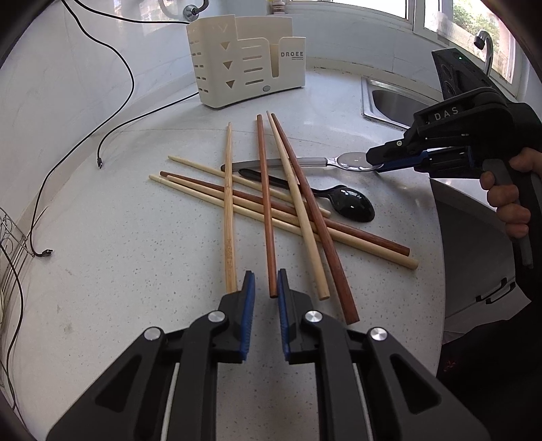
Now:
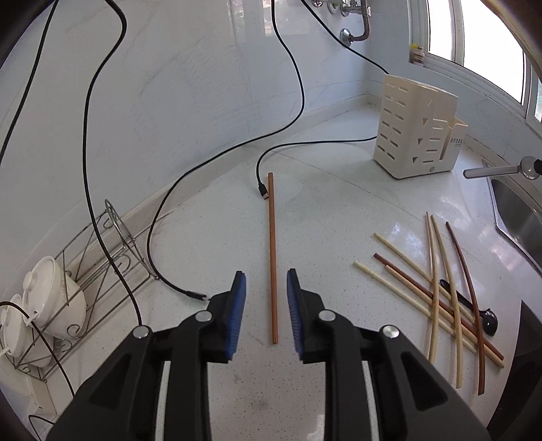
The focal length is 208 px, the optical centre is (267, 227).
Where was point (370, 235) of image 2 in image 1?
[166, 160]
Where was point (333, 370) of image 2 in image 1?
on the gripper
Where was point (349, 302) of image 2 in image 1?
[129, 218]
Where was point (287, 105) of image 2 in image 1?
[129, 90]
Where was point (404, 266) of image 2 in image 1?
[193, 172]
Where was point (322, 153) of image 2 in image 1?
[156, 117]
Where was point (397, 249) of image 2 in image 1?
[187, 160]
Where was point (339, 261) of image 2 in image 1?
[130, 190]
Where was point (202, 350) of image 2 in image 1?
on the gripper
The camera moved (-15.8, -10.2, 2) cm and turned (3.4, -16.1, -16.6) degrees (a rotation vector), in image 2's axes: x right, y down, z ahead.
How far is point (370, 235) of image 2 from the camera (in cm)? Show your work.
Match in image 1: (166, 160)
Lens distortion: too large to triangulate
Depth by eye ≈ 23.4 cm
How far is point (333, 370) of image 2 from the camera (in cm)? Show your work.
Match in image 1: it moves with the camera, so can't triangulate
Depth by eye ≈ 5.0 cm
